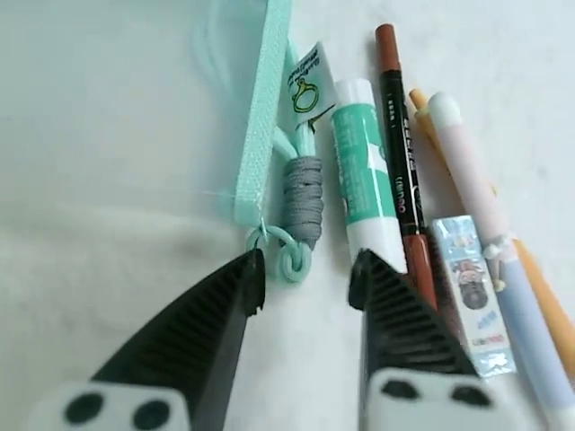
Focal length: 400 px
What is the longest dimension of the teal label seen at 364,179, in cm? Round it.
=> I'd say 5 centimeters.
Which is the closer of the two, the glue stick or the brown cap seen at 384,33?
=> The glue stick, I think.
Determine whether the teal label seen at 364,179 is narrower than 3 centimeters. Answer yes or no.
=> yes
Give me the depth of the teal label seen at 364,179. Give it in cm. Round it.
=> Depth: 16 centimeters.
